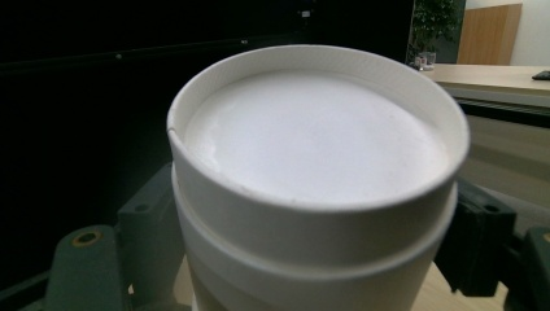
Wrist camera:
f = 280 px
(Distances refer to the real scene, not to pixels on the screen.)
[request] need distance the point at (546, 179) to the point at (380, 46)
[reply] 34.2 in
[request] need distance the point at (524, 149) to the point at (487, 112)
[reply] 17.7 in
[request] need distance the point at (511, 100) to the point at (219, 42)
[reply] 47.5 in
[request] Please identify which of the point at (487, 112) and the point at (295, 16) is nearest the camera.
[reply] the point at (487, 112)
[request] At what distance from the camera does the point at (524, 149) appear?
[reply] 46.5 in
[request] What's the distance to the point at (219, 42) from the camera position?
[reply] 46.8 in
